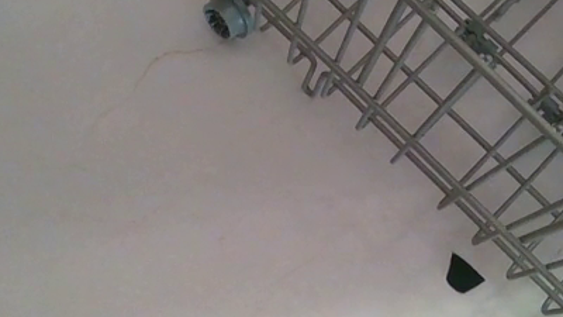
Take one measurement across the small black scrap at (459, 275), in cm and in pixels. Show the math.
Physical span ≈ 2.2 cm
Endpoints: (449, 265), (473, 289)
Span in pixels = √((473 - 449)² + (289 - 265)²) = 34 px
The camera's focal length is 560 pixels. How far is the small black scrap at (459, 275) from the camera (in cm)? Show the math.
Depth = focal length × physical span / span in pixels = 560 × 2.2 / 34 = 36.2 cm
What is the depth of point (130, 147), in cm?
34.2
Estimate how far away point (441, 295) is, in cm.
35.2
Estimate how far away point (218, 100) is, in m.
0.363
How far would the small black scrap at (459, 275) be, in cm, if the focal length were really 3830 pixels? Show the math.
Depth = focal length × physical span / span in pixels = 3830 × 2.2 / 34 = 247.8 cm
